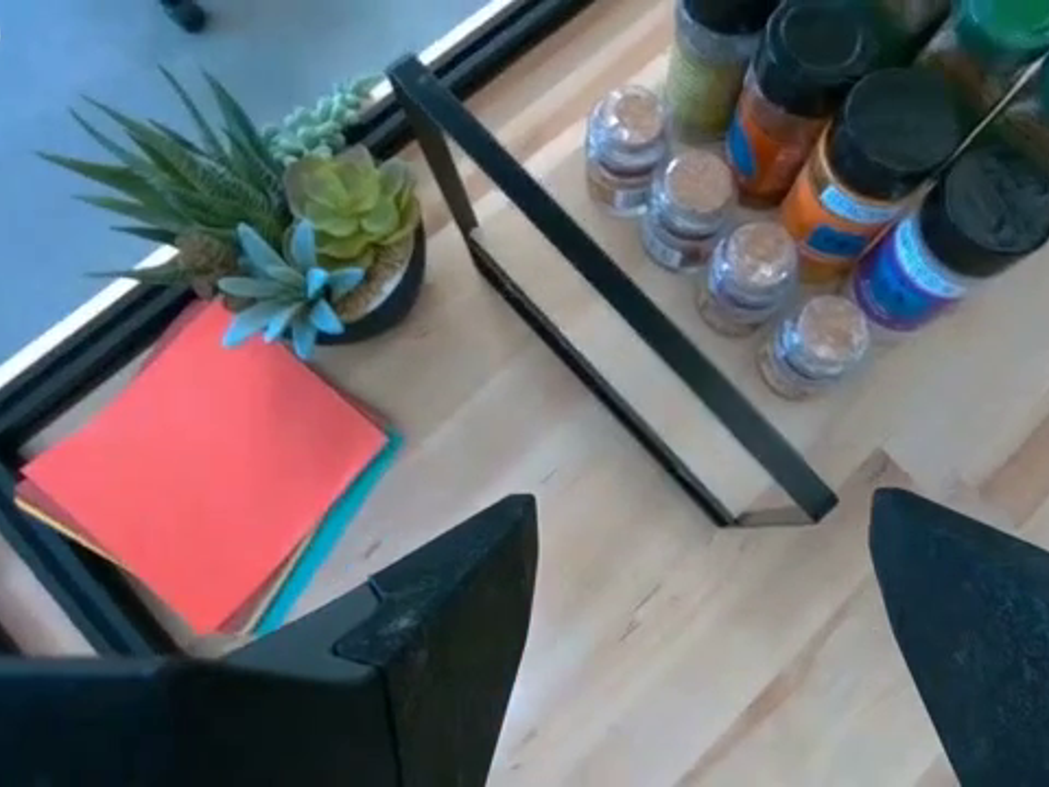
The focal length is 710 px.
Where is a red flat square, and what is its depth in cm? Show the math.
Location: (217, 457)
Opposite edges: (127, 389), (301, 542)
Span in the image = √((301 − 127)² + (542 − 389)²) = 232 px
Actual span ≈ 12.0 cm
Distance from the camera = focal length × actual span ÷ span in the image = 710 × 12.0 ÷ 232 = 36.7 cm
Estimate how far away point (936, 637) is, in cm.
8.7
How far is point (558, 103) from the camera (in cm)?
43.0
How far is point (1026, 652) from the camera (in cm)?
7.0
